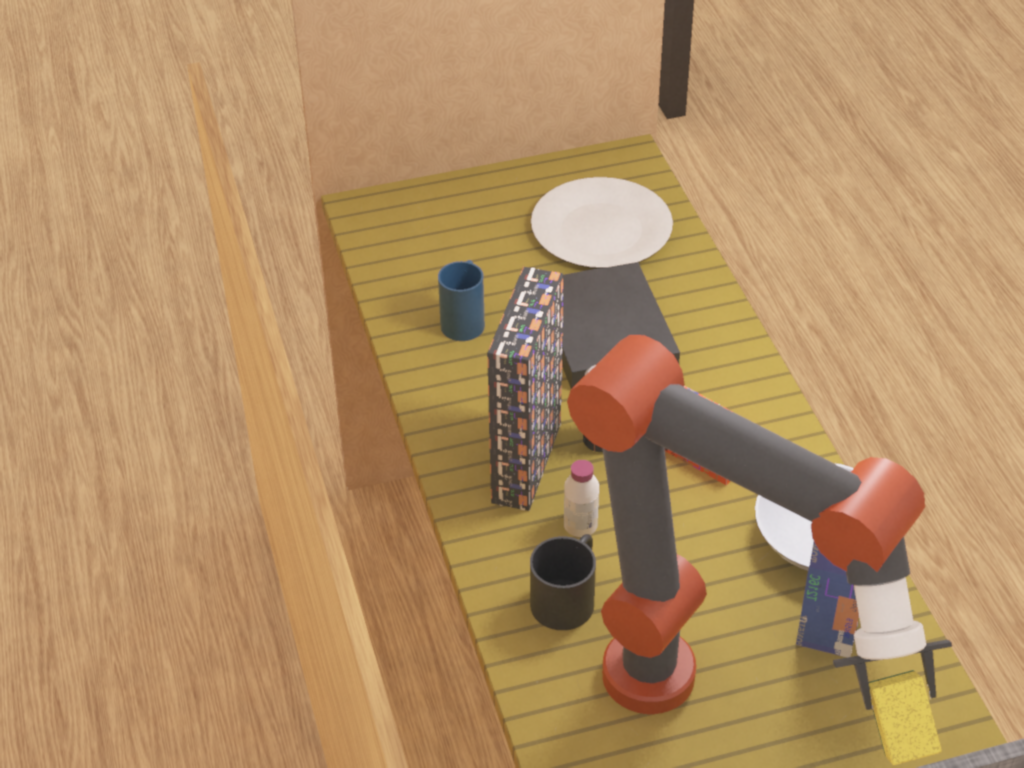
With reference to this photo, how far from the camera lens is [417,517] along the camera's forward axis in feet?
11.180

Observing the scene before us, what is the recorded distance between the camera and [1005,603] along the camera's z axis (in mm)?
3245

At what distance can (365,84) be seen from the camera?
2817mm

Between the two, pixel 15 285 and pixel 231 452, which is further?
pixel 15 285

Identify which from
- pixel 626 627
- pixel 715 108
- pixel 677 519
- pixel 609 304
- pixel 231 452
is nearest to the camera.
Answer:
pixel 626 627

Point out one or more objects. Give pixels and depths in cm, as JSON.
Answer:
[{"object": "sponge", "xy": [904, 717], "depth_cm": 193.0}]

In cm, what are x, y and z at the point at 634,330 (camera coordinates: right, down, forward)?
(18.4, -8.0, 264.2)

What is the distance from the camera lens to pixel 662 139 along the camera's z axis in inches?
167.87

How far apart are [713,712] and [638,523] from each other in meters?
0.339

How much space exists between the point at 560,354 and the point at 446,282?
304 mm

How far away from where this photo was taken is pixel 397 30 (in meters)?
2.765

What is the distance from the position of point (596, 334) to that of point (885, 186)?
171.2cm

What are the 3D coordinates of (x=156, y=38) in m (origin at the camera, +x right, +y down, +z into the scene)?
(-0.930, -0.903, 4.594)

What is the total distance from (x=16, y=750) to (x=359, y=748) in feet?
3.676

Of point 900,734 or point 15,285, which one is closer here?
point 900,734

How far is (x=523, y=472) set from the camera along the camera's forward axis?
238.7 cm

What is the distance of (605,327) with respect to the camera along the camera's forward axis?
2648 millimetres

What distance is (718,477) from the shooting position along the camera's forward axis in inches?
97.30
